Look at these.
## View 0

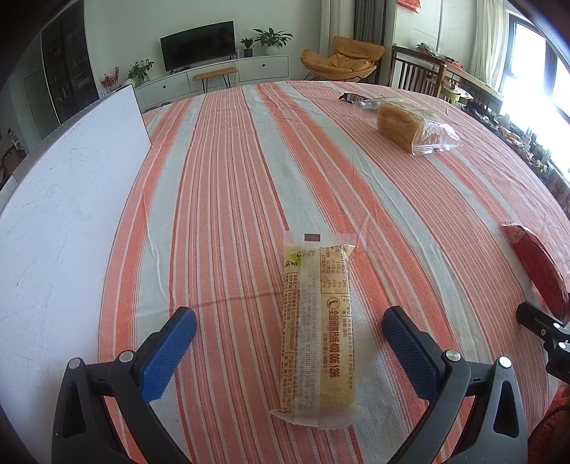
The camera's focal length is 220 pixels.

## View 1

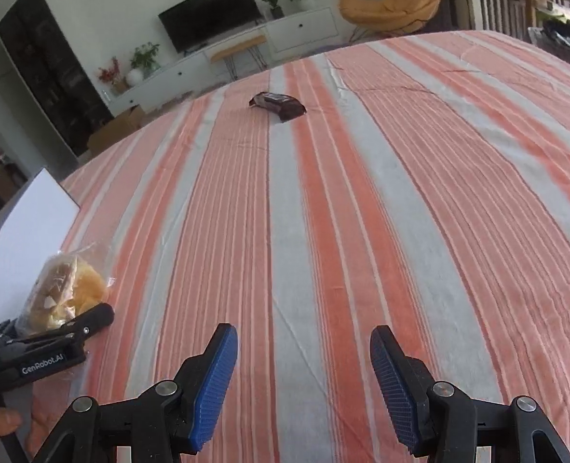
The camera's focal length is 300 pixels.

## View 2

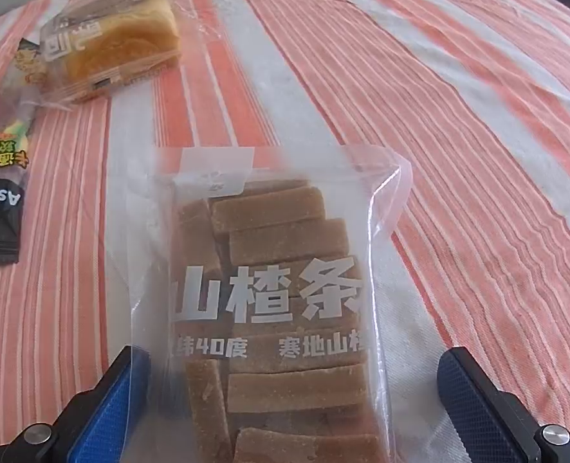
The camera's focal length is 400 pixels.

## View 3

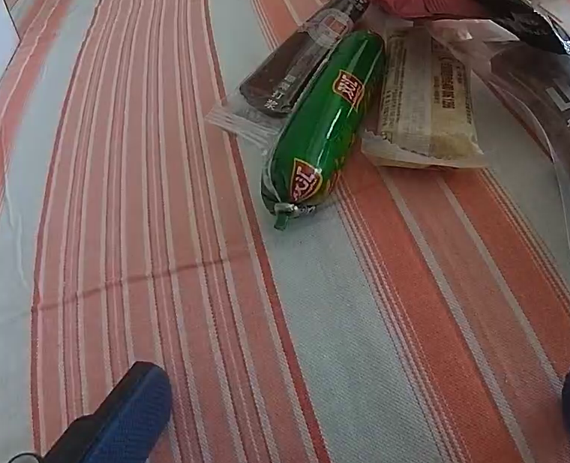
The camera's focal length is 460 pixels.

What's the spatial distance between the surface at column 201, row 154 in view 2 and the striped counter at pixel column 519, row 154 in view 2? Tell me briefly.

roughly 15.9cm

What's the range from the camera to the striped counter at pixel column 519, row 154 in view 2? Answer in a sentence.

The depth is 17.5cm.

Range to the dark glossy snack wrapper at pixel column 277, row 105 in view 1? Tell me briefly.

33.4cm from the camera.

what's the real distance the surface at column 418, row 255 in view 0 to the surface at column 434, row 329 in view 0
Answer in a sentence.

I'd say 5.5cm.

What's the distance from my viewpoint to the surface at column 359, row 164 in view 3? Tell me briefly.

About 16.0cm.

